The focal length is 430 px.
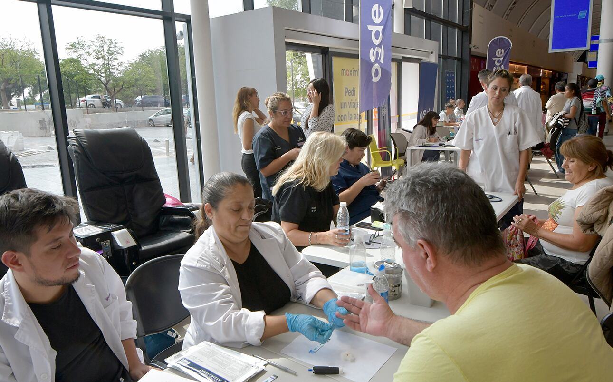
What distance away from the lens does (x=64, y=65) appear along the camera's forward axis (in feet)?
13.3

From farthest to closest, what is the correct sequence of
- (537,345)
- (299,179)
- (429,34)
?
(429,34)
(299,179)
(537,345)

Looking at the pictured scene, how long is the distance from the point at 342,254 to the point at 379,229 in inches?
16.7

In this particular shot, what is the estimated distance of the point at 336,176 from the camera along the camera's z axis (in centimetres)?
329

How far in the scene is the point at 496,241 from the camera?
92 cm

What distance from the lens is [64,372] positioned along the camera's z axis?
1428 mm

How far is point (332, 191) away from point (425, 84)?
26.0 feet

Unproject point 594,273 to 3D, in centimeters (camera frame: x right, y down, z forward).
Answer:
(135, 38, 201)

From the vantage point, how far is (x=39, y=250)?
134 centimetres

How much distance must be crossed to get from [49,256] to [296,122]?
18.1 feet

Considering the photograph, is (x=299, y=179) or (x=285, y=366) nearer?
(x=285, y=366)

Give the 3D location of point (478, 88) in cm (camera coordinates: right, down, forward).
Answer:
(582, -345, 1451)

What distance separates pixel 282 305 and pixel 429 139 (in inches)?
243

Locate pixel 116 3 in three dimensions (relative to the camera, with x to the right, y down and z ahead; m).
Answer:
(-1.92, -1.89, 4.34)

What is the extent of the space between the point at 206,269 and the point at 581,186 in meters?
2.14

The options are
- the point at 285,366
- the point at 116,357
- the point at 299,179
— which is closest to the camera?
the point at 285,366

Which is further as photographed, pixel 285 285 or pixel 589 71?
pixel 589 71

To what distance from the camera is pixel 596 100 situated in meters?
8.79

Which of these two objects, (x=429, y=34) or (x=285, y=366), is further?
(x=429, y=34)

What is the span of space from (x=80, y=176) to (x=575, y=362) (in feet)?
11.1

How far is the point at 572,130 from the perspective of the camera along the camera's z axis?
7574 mm

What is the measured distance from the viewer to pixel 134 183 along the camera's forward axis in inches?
143

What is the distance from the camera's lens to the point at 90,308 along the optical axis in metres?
1.52
